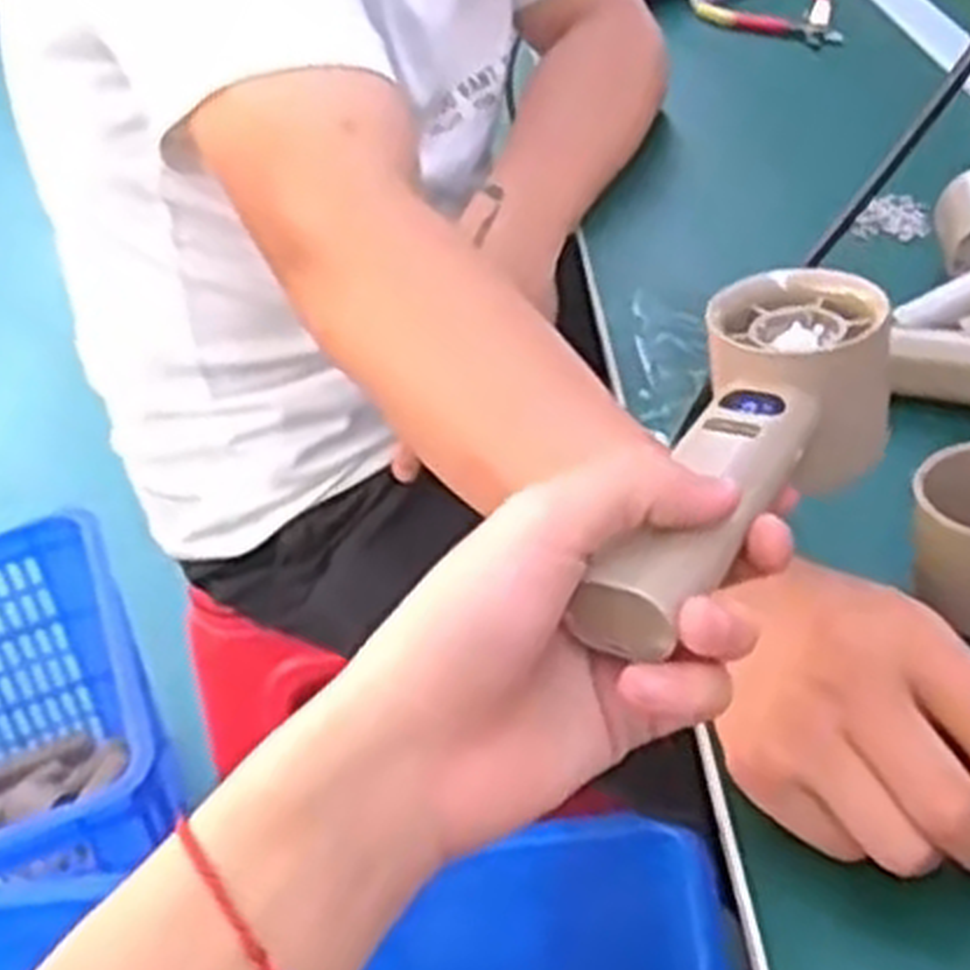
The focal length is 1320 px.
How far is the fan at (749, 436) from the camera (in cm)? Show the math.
Opposite edges: (843, 272), (660, 662)
Real span ≈ 12.8 cm
Apparent span = √((843 - 660)² + (662 - 272)²) = 431 px
Depth = focal length · real span / apparent span = 1320 · 12.8 / 431 = 39.2 cm
